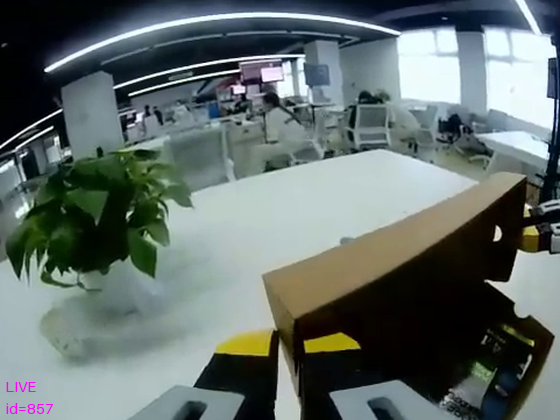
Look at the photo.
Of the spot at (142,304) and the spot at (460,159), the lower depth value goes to the spot at (142,304).
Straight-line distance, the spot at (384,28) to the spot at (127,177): 631 centimeters.
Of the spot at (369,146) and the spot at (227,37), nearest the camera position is the spot at (369,146).
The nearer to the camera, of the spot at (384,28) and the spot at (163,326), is the spot at (163,326).
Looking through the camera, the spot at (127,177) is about 36 centimeters away.
